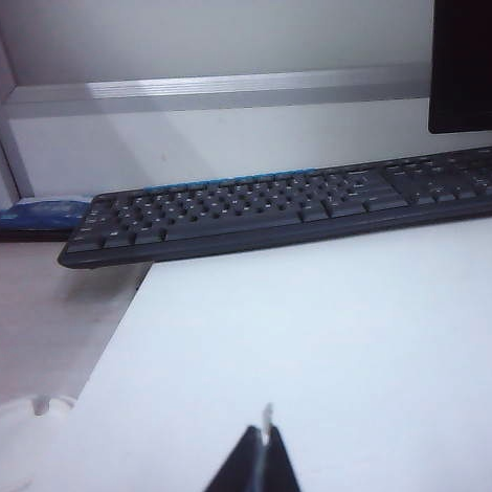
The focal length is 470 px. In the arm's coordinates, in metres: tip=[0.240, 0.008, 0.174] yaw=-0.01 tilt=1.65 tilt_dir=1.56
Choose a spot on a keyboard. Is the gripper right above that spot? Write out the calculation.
Keyboard: pixel (313, 198)
Where the gripper would land: below the picture
Gap right in the picture ≈ 0.005 m
Gap up in the picture ≈ 0.345 m
Picture right, in the arm's axes = (cos(yaw), sin(yaw)) = (cos(-0.01), sin(-0.01)) = (1.000, -0.010)
Picture up, in the arm's axes = (-sin(yaw), cos(yaw)) = (0.010, 1.000)
Move = gap right × picture right + gap up × picture up = 0.005 × (1.000, -0.010) + 0.345 × (0.010, 1.000) = (0.008, 0.345) m
Goal = tip + move = (0.240, 0.008) + (0.008, 0.345) = (0.248, 0.353) m
Length of the move = √(0.008² + 0.345²) = 0.345 m
Lined up (within 0.02 m)? 0.345 ≥ 0.02, so no
